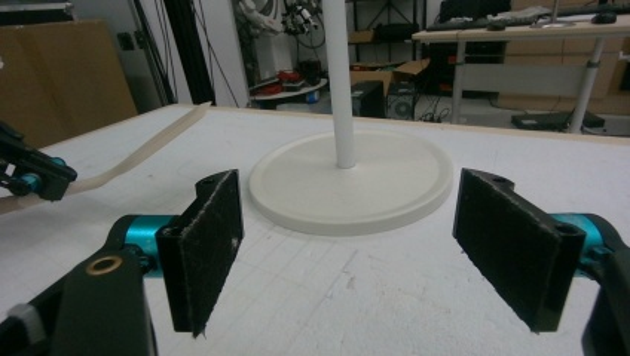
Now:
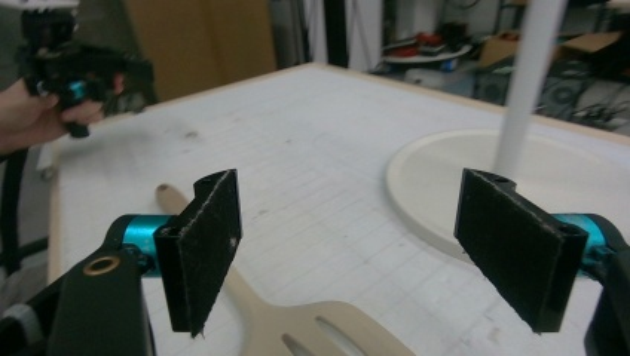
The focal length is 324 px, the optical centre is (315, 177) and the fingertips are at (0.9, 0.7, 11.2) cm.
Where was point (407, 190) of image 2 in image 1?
[270, 191]
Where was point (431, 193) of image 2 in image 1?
[291, 189]
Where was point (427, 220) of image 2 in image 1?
[291, 211]
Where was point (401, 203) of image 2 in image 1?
[265, 203]
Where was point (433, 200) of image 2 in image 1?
[295, 195]
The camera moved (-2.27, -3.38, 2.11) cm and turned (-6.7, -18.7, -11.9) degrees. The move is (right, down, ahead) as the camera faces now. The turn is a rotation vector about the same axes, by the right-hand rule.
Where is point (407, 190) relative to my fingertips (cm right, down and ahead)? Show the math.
Match in image 1: (270, 191)
Lens distortion: small
With the camera's turn undone = (270, 191) rotated by (6.7, 18.7, 11.9) degrees = (378, 154)
Parallax in y = 154 - 190 = -36 px
Pixels from centre = 154 - 177 = -23 px
Depth = (focal length · move down - pixels from centre · move ahead) / parallax = (324 · (-3.38) - (-23) · 2.11) / (-36) = (-1095.12 - (-48.53)) / (-36) = -1046.59 / (-36) = 29.1 cm
Right of the camera = (x - centre x) · depth / focal length = (407 - 315) · 29.1 / 324 = 8.3 cm
Down from the camera = (y - centre y) · depth / focal length = (190 - 177) · 29.1 / 324 = 1.2 cm
Offset = (right, down, depth) - fingertips = (8.3, 1.2, 29.1) - (0.9, 0.7, 11.2) = (7.4, 0.5, 17.9) cm
If I closed now, would that point be between the fingertips? no
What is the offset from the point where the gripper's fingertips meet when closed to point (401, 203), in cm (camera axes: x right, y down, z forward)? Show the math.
Match in image 1: (265, 203)
Lens distortion: small
With the camera's turn undone = (265, 203) rotated by (6.7, 18.7, 11.9) degrees = (371, 165)
Parallax in y = 165 - 203 = -38 px
Pixels from centre = 165 - 177 = -12 px
Depth = (focal length · move down - pixels from centre · move ahead) / parallax = (324 · (-3.38) - (-12) · 2.11) / (-38) = (-1095.12 - (-25.32)) / (-38) = -1069.8 / (-38) = 28.2 cm
Right of the camera = (x - centre x) · depth / focal length = (401 - 315) · 28.2 / 324 = 7.5 cm
Down from the camera = (y - centre y) · depth / focal length = (203 - 177) · 28.2 / 324 = 2.3 cm
Offset = (right, down, depth) - fingertips = (7.5, 2.3, 28.2) - (0.9, 0.7, 11.2) = (6.6, 1.6, 17.0) cm
If I closed now, would that point be between the fingertips? no
